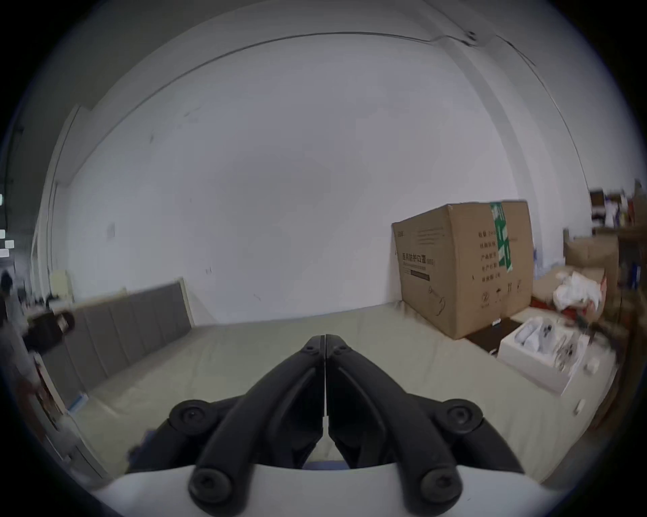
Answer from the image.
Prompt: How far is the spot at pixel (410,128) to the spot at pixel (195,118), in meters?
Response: Roughly 1.780 m.

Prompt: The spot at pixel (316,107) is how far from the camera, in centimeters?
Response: Roughly 112.0 cm.

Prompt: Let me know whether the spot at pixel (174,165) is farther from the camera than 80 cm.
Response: Yes.

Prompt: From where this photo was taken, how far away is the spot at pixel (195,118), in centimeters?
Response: Roughly 112.7 cm.

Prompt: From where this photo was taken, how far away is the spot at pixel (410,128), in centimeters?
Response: Roughly 110.5 cm.

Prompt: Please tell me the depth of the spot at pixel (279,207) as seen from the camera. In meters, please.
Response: Roughly 1.158 m.

